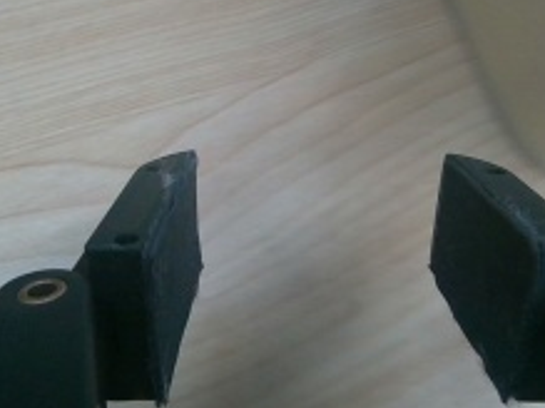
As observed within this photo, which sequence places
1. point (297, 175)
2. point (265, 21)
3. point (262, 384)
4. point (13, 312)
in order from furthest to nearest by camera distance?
point (265, 21), point (297, 175), point (262, 384), point (13, 312)

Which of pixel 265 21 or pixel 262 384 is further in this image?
pixel 265 21

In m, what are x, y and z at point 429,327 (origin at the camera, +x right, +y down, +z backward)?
(0.037, 0.029, -0.130)

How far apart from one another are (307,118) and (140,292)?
92 millimetres

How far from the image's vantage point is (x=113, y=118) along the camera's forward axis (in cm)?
15.1

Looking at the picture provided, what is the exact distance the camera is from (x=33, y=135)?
14.7 cm

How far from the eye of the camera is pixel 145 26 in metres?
0.166

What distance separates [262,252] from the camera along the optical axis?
136 millimetres

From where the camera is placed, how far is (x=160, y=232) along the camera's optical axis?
81 mm

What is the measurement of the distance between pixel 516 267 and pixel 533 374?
16 mm

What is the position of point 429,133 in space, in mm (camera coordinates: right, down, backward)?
(45, -20, -154)

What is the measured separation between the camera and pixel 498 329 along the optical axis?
8.4cm

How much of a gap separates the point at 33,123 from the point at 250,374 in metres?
0.090

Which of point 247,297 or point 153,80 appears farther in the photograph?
point 153,80

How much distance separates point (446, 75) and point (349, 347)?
88mm

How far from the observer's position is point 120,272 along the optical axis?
74 mm

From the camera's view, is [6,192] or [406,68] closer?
[6,192]

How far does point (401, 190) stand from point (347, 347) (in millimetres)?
45

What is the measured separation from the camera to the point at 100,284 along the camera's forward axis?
0.246 feet

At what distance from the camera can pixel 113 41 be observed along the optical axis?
0.534 feet

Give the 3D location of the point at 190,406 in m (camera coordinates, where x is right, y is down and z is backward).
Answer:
(-0.018, 0.044, -0.120)

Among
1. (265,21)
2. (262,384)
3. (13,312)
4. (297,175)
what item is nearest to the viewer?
(13,312)

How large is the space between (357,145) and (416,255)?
0.114ft
